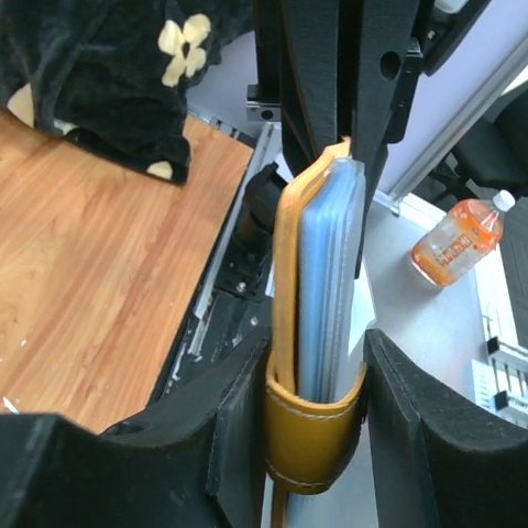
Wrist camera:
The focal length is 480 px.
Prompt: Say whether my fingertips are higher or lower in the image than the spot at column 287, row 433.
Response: higher

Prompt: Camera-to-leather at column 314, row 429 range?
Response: 11.5 cm

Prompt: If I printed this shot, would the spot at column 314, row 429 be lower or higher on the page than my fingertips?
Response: lower

